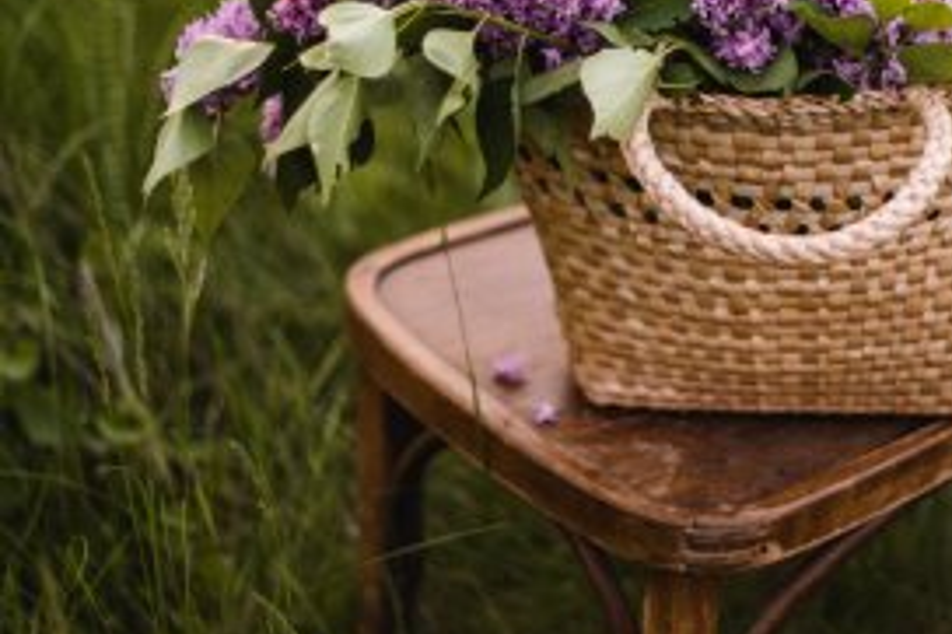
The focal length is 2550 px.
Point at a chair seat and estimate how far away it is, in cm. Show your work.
Position in the image: (628, 450)
Edge pixels: (355, 324), (894, 506)
Span in the image = sqrt((894 - 355)^2 + (506 - 324)^2) = 569 px
Real span: about 44.8 cm
Distance = focal length * real span / span in the image = 2550 * 44.8 / 569 = 200.8 cm
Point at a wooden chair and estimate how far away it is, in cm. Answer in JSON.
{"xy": [799, 464], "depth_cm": 197.5}
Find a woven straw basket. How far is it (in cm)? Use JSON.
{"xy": [838, 225], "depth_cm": 189.7}
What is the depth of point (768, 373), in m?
1.99
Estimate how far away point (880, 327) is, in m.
1.95
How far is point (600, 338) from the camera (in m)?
2.01
